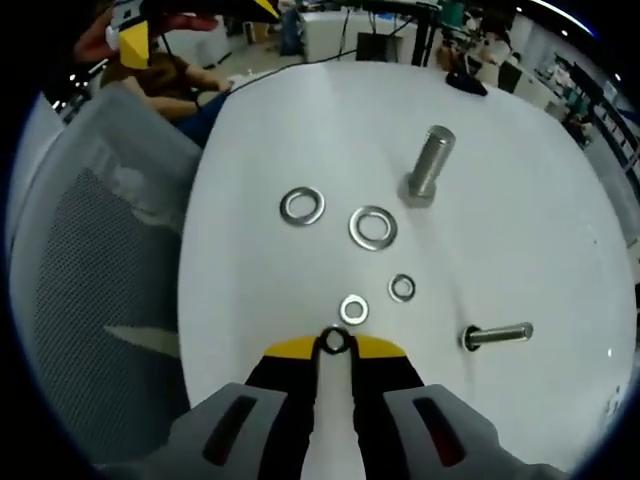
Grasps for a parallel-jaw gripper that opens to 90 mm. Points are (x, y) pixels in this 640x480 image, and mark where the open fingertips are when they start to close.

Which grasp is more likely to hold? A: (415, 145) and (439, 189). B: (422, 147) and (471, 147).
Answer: A

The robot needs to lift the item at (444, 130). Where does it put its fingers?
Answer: [[403, 153], [454, 179]]

